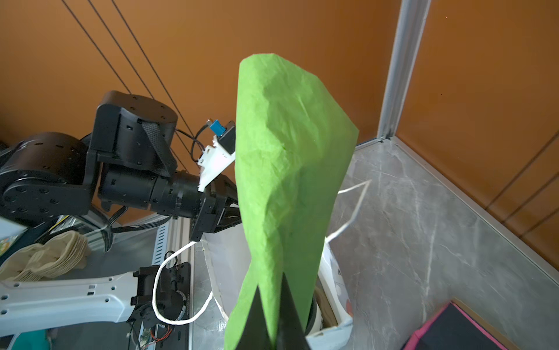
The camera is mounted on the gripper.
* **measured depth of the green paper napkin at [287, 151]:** 87 millimetres
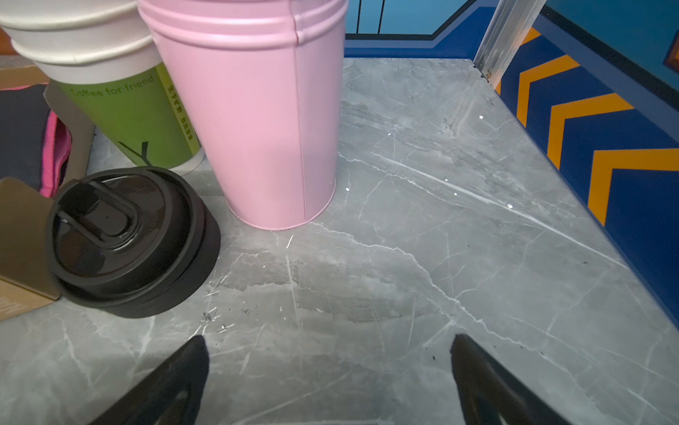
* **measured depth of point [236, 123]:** 129 millimetres
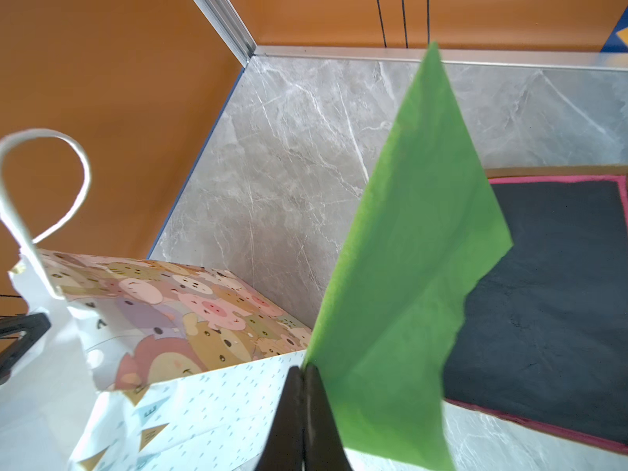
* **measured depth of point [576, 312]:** 236 millimetres
